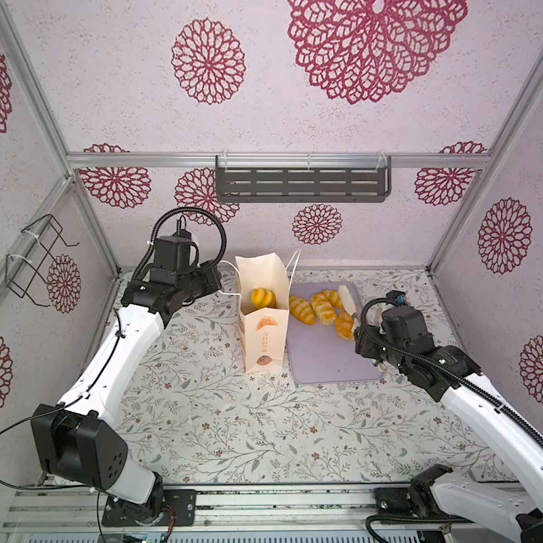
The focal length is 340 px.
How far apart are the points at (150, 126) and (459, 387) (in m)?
0.914
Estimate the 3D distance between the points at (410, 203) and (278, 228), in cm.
43.2
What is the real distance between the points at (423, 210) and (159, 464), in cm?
108.6
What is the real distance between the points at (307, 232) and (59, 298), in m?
0.801
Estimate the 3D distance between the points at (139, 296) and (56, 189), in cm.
59.9
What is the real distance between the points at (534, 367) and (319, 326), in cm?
55.5
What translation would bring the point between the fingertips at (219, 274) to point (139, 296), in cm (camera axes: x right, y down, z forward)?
-10.0, 5.5, -25.9
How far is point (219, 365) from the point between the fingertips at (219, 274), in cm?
31.2
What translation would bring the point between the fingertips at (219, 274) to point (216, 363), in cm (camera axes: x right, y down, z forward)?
-3.2, 24.8, 19.0
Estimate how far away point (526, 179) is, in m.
0.852
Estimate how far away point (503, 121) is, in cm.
87.7
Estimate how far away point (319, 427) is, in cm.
87.5
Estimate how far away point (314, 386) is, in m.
0.949
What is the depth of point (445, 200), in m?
1.077
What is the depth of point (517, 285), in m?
0.890
